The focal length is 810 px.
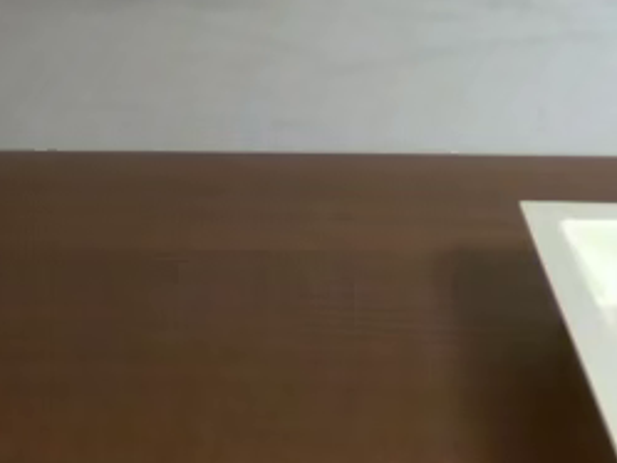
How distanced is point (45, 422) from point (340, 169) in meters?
0.309

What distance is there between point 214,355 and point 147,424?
5.7 cm

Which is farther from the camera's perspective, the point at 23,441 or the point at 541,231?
the point at 541,231

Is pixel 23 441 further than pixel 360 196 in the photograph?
No

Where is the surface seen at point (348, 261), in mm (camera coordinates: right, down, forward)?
(23, 18, 480)

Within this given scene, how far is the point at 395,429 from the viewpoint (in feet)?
1.159

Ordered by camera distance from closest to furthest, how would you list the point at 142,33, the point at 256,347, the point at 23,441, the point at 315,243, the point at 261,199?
the point at 23,441, the point at 256,347, the point at 315,243, the point at 261,199, the point at 142,33

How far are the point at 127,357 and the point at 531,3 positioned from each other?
0.375m

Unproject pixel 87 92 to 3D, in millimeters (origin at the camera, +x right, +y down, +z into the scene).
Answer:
(-169, -106, 618)

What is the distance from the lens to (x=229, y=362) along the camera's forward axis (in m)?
0.395

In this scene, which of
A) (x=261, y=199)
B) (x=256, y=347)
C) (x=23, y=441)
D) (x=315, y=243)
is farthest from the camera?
(x=261, y=199)

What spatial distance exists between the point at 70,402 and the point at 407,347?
6.50 inches

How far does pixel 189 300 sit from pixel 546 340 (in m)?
0.190

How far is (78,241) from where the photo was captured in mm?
505

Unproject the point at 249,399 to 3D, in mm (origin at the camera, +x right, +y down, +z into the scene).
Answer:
(-28, 78, 370)

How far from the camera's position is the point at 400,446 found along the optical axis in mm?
344

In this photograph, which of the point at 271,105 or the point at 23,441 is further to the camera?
the point at 271,105

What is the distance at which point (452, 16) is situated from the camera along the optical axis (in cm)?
57.9

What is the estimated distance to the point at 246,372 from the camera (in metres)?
0.389

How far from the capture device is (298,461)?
335 millimetres

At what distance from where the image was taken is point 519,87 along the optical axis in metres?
0.600

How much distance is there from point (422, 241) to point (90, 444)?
9.56 inches

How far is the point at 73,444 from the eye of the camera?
1.132ft
